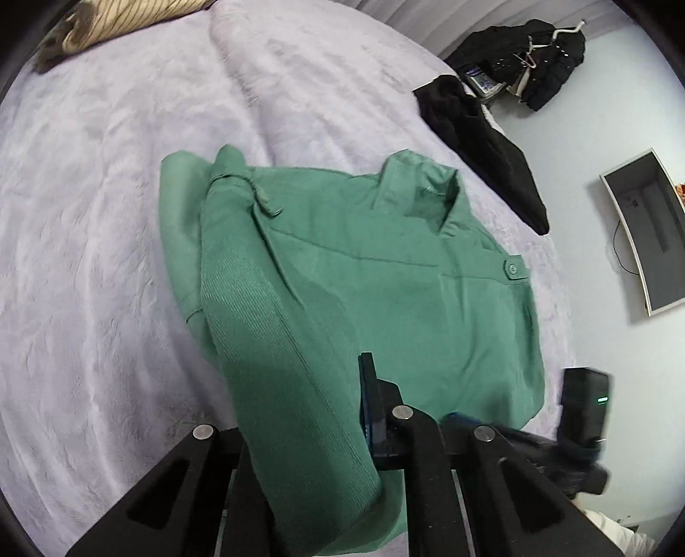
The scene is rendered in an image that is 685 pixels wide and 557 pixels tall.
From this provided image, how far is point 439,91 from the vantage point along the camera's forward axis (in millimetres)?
364

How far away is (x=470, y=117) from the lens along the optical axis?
0.37 metres

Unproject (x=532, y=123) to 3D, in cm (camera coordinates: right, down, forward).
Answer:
(110.4, -97.1, 99.8)

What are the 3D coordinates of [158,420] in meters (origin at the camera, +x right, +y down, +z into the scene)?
(-0.155, 0.109, 0.163)

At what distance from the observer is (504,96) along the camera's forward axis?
1124 millimetres

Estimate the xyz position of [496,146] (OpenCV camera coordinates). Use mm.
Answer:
(314, -293, 413)

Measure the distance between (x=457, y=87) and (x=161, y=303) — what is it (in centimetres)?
53.6

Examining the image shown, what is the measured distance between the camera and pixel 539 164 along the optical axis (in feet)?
3.25

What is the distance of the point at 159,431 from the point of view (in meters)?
0.16

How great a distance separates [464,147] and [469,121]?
0.06 metres

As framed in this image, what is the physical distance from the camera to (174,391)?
0.579 feet

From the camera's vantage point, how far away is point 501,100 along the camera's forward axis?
1.15 metres

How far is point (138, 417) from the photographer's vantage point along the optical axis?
15.8cm

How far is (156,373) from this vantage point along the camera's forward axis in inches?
6.92
